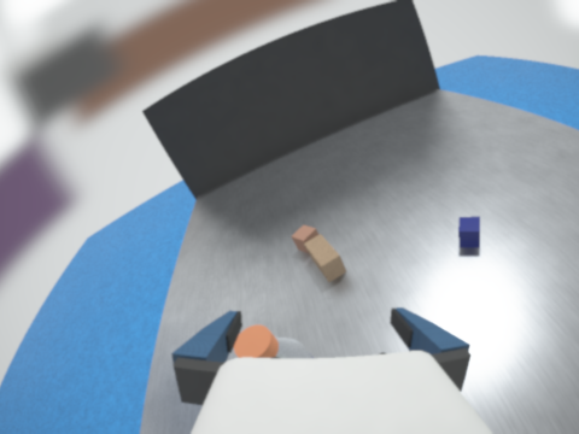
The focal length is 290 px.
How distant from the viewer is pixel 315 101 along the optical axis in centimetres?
84.8

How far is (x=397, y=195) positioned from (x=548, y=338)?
0.342 m

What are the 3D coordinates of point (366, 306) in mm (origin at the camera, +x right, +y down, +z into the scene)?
(93, 109, 330)

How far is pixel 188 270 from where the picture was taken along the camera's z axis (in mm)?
573

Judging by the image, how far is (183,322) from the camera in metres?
0.443

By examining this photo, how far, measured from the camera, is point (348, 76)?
82.0 cm

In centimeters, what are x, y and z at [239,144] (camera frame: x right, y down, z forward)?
(-15.8, -23.0, 88.1)

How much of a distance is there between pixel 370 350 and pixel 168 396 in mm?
281

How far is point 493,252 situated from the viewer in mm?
297

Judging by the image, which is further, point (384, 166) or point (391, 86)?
point (391, 86)

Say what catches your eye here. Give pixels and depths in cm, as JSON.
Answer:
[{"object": "box", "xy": [326, 258], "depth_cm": 38.1}, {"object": "cube", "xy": [304, 236], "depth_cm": 44.7}, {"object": "block", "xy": [469, 232], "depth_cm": 30.9}]

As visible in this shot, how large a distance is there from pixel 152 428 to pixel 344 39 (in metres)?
1.019

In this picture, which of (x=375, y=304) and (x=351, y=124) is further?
(x=351, y=124)

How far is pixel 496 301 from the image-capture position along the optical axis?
0.812 feet

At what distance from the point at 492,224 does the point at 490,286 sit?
4.23 inches

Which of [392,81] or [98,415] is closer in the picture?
[392,81]

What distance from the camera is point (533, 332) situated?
198mm

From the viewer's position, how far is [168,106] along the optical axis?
787 millimetres
